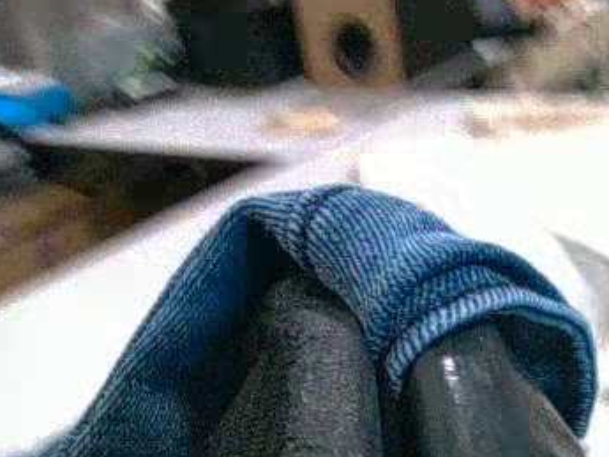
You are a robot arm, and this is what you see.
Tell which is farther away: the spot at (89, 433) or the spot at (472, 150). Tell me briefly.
That's the spot at (472, 150).
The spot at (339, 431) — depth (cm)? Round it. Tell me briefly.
Depth: 6cm.
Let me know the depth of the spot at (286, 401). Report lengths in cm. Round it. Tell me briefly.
Close to 7cm.
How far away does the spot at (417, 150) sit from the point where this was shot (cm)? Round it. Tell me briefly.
Depth: 79cm.
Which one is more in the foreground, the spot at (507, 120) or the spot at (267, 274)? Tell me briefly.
Going with the spot at (267, 274).
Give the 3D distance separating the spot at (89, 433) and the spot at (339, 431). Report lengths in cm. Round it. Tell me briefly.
Around 4cm.
